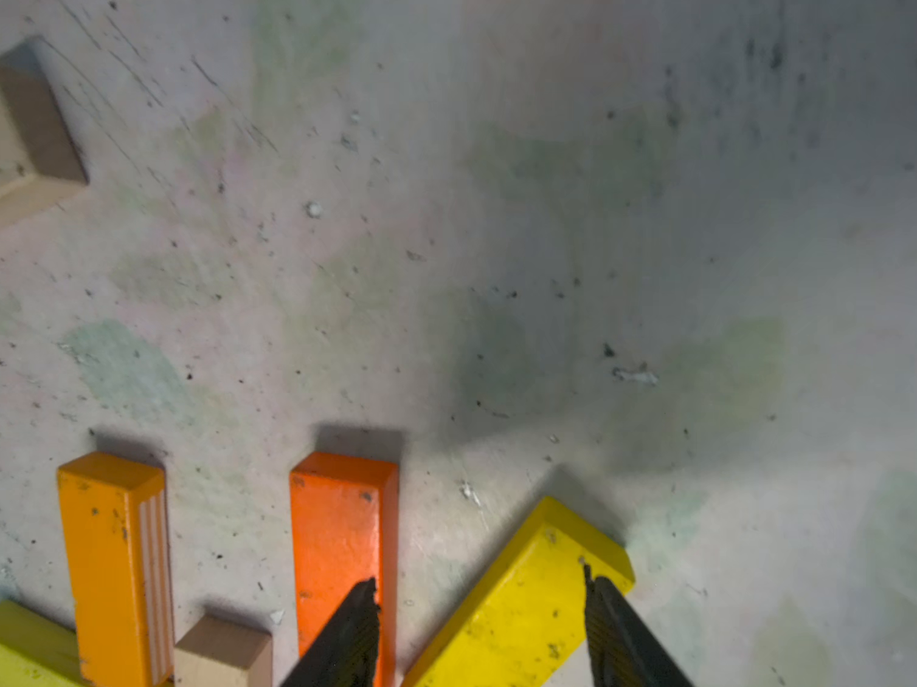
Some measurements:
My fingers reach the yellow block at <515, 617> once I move 12 millimetres to the right, 25 millimetres down and 12 millimetres forward.
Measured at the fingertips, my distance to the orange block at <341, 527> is 46 millimetres.
